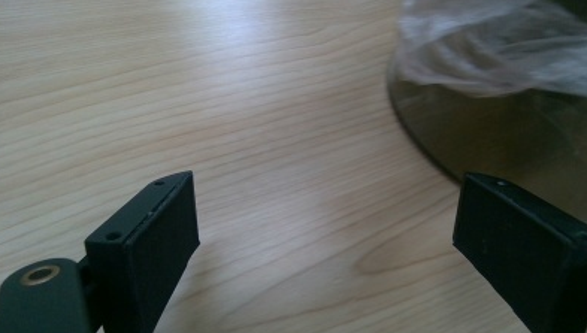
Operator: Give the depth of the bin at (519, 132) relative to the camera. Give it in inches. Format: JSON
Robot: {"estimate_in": 4.2}
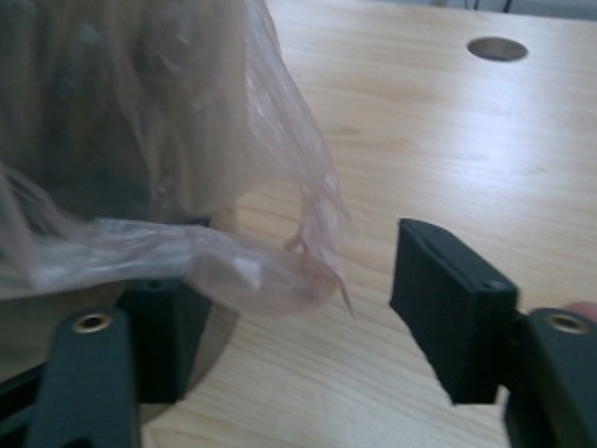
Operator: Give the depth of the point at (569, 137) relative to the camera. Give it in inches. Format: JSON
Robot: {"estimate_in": 11.2}
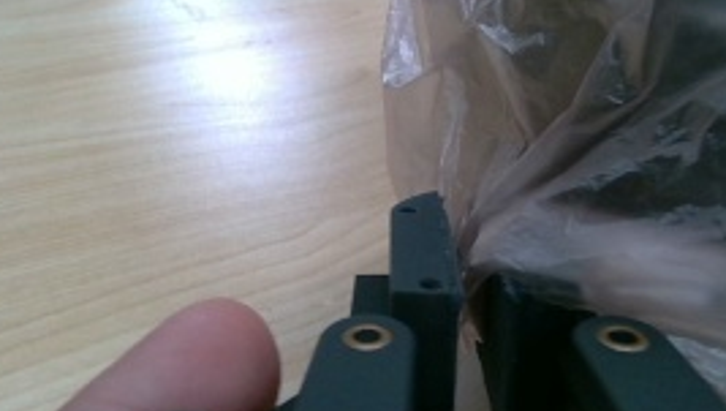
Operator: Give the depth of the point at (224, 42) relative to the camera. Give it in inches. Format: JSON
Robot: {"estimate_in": 12.6}
